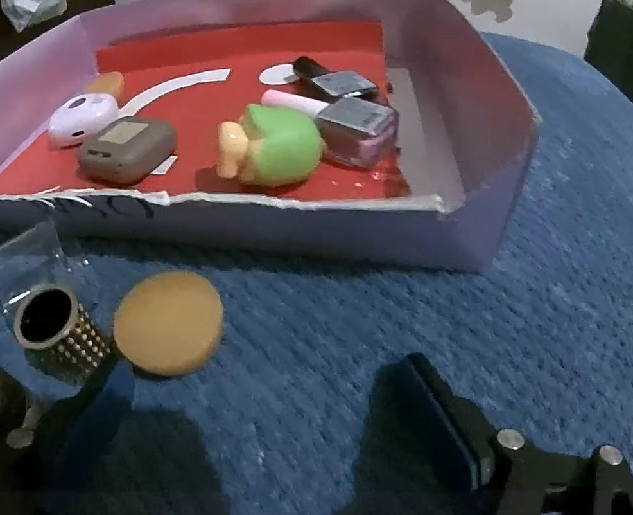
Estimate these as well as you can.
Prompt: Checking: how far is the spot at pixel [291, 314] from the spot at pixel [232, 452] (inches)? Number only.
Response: 2.1

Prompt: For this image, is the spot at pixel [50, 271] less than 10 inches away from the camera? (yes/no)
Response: yes

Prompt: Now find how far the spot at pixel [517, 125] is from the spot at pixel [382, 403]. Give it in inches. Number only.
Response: 3.8

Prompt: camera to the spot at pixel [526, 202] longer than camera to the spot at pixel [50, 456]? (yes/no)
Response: yes

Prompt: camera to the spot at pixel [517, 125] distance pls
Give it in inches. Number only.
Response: 4.3

